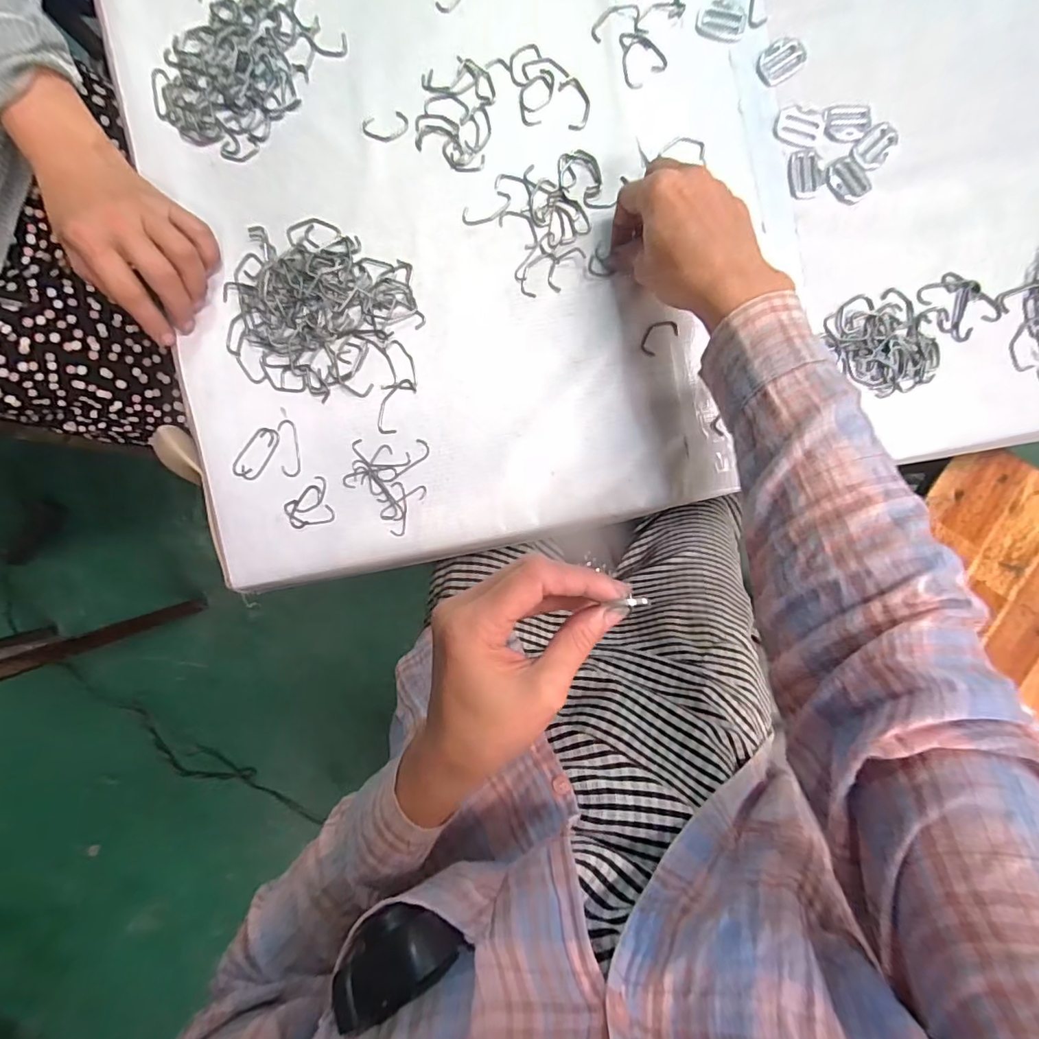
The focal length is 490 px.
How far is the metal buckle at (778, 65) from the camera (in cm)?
35.5
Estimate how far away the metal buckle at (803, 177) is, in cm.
36.1
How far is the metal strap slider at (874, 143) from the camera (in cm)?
35.6
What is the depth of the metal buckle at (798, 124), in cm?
35.6
